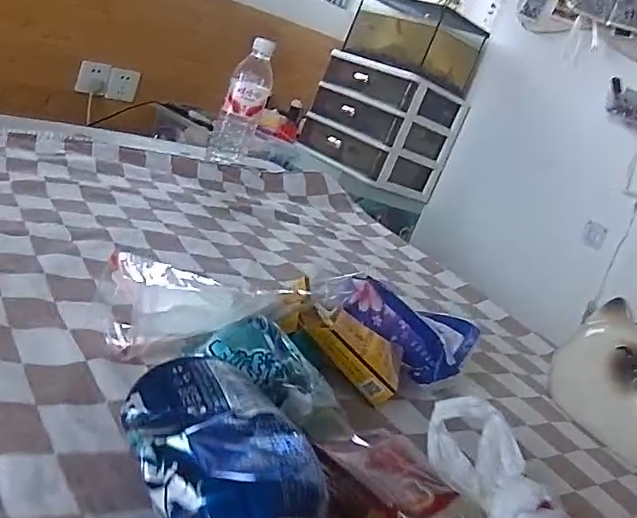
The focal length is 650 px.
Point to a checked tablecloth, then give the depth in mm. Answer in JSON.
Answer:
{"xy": [2, 254], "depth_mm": 439}

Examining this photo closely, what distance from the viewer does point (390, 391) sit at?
42.0 cm

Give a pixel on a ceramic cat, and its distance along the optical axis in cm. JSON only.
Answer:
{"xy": [632, 391], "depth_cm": 52.0}

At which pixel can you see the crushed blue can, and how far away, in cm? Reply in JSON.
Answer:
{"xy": [227, 469], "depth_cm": 21.3}

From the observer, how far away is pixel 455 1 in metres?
1.55

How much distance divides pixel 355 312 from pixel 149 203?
320mm

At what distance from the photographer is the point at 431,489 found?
0.987ft

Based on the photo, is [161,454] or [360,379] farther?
[360,379]

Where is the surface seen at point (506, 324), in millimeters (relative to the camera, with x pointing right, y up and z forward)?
(228, -74, 760)

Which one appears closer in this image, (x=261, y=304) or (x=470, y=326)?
(x=261, y=304)

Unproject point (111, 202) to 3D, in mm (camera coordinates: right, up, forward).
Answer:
(-213, 64, 651)

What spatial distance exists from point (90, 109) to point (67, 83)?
0.10 meters

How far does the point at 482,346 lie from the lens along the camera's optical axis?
65.1 centimetres

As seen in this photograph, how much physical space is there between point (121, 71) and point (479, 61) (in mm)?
913

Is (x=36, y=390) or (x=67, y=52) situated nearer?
(x=36, y=390)

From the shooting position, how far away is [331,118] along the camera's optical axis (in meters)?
1.64

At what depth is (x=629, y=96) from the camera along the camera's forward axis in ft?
4.00

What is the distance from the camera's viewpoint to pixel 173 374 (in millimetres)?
270

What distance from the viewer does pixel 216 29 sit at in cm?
172.4

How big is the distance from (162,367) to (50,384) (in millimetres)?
79
